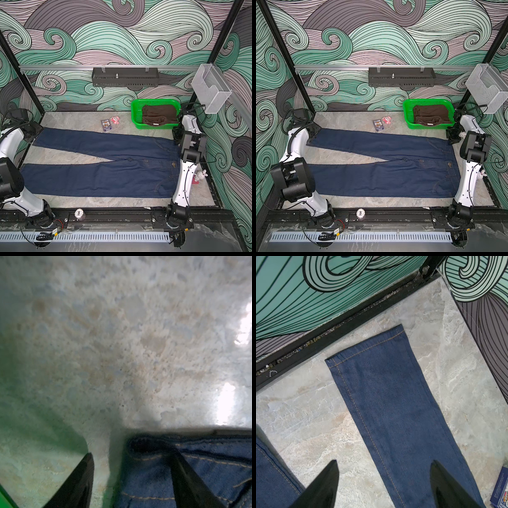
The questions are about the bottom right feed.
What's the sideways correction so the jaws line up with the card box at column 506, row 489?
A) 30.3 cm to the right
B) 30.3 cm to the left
A
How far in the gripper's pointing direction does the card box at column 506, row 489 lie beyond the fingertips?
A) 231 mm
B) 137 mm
B
